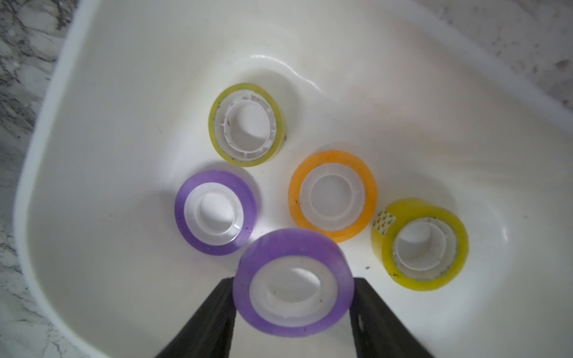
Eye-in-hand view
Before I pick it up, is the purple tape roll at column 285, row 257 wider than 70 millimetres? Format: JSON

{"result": false}

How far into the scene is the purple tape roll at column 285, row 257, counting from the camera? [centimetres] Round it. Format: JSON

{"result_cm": 8}

